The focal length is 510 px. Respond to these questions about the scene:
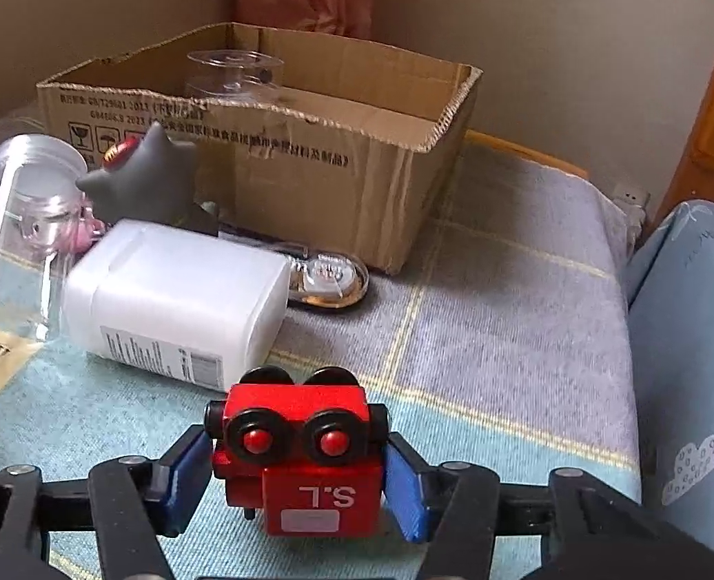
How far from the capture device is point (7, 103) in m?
0.458

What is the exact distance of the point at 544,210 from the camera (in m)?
0.375

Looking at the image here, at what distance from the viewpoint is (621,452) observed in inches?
8.16

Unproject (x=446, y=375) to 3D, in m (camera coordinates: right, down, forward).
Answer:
(0.041, 0.038, 0.229)

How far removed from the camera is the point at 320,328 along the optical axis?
0.789 ft

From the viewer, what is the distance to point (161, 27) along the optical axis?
0.673 metres

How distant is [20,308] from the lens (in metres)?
0.176

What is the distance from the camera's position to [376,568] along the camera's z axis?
0.155 m

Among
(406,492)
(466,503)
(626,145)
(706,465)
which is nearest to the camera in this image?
(466,503)

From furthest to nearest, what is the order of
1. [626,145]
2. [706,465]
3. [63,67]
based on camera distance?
[626,145] → [63,67] → [706,465]

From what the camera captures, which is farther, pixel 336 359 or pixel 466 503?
pixel 336 359

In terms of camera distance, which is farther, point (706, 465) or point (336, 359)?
point (706, 465)

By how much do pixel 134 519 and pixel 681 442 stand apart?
672 millimetres

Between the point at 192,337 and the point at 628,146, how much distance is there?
1.096 metres

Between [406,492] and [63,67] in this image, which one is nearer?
[406,492]

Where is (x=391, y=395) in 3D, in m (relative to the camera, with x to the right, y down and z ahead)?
(0.015, 0.045, 0.216)

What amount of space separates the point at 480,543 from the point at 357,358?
16.3cm

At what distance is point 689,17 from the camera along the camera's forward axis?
0.772 metres

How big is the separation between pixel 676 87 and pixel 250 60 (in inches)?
36.75

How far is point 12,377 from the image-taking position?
186 mm

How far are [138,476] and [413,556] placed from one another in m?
0.110

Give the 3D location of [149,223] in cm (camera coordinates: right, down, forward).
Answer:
(-9.4, -3.1, 22.0)

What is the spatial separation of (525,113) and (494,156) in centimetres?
69.8
